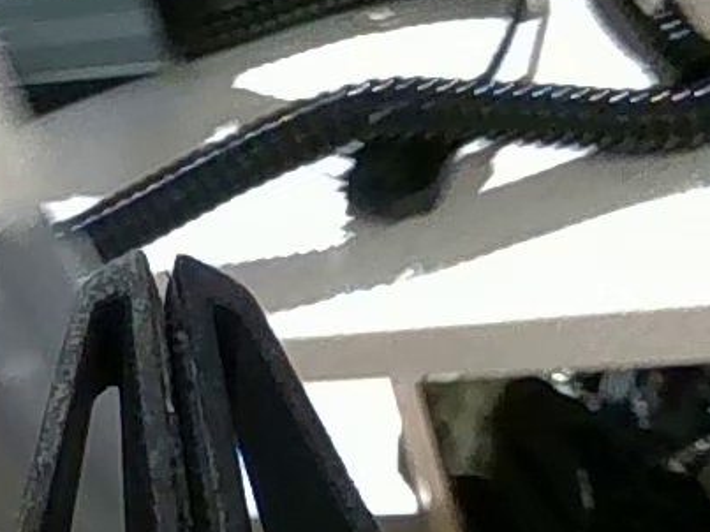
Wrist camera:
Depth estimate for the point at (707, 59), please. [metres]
0.462

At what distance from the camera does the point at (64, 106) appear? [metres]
0.489

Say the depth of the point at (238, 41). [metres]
0.497

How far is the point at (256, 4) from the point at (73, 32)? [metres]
0.078

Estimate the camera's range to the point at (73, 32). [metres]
0.465

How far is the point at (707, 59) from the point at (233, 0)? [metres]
0.180

